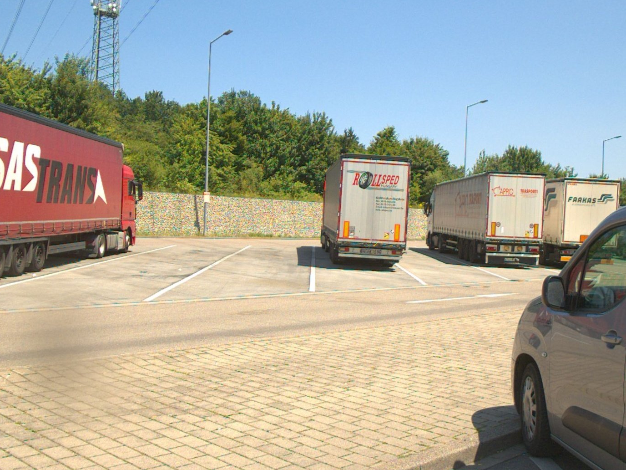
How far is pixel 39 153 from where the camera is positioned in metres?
19.8

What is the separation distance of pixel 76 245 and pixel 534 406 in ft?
66.2

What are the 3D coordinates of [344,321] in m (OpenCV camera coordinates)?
(0.52, 1.38, 12.33)

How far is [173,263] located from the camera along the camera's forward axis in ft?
84.9

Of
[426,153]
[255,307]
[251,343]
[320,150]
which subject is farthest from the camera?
[426,153]

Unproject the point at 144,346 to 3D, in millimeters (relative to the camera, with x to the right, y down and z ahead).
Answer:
(-2113, 1333, 9252)

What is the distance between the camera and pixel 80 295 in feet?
52.1

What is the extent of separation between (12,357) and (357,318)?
606 cm

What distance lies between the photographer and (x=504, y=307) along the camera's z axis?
15.2 meters

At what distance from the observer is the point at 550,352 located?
16.1ft

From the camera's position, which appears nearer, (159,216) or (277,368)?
(277,368)

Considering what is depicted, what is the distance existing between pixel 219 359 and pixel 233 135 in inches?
1932

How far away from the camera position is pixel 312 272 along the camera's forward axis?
24486mm

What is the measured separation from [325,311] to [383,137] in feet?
190

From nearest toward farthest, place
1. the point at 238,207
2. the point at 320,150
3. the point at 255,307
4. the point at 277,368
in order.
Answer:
the point at 277,368, the point at 255,307, the point at 238,207, the point at 320,150

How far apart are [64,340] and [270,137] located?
48947 mm

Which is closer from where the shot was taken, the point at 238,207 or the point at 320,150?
the point at 238,207

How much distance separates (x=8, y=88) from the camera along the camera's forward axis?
41899 millimetres

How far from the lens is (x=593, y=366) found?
165 inches

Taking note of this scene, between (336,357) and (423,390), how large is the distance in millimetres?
1632

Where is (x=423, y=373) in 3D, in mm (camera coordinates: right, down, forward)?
(1130, 1345, 7493)

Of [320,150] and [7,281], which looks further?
[320,150]

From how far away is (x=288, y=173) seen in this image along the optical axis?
196 feet
